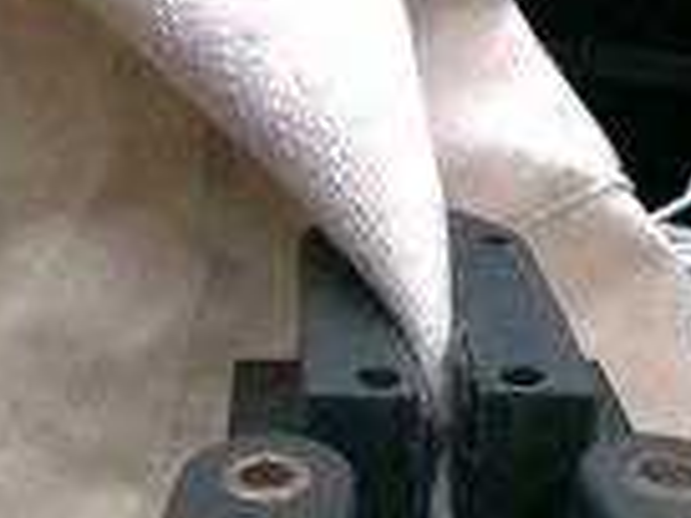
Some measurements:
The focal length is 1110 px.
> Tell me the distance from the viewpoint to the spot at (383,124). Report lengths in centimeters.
10.0 centimeters.
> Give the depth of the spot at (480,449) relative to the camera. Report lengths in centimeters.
8.2 centimeters.
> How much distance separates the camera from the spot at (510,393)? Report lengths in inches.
3.2 inches.
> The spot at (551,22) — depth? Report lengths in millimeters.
1279 millimeters.
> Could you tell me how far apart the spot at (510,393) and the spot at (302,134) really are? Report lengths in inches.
1.3 inches.
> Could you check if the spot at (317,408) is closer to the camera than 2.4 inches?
No.
